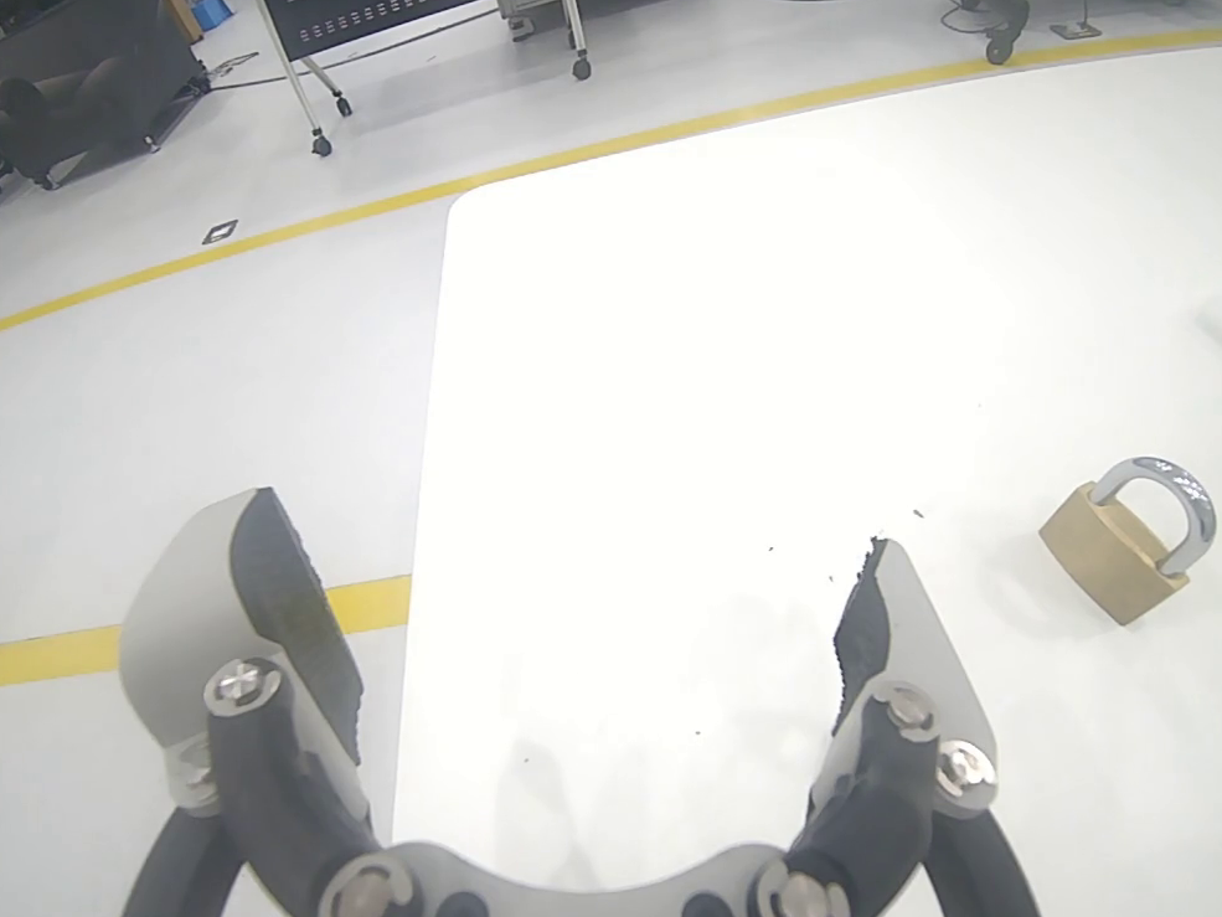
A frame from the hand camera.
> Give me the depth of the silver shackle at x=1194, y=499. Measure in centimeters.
16.3 centimeters
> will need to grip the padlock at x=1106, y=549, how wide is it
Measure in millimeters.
41 millimeters
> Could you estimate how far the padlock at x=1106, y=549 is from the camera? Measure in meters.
0.198 meters
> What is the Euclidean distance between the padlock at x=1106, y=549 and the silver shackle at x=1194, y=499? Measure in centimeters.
3.9 centimeters
